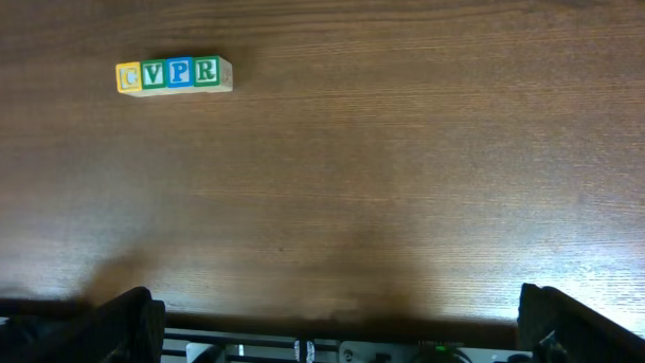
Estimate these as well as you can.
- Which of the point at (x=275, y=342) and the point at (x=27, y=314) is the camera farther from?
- The point at (x=27, y=314)
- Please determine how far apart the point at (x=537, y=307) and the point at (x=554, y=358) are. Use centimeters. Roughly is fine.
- 1 centimetre
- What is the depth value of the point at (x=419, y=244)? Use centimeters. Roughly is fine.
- 35 centimetres
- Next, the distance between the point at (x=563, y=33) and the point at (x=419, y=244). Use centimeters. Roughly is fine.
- 24 centimetres
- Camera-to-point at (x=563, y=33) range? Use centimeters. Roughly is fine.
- 32 centimetres
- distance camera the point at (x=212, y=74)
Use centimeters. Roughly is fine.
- 35 centimetres
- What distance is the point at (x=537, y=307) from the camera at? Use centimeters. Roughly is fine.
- 8 centimetres
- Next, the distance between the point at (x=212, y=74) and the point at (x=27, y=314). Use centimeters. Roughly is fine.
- 41 centimetres
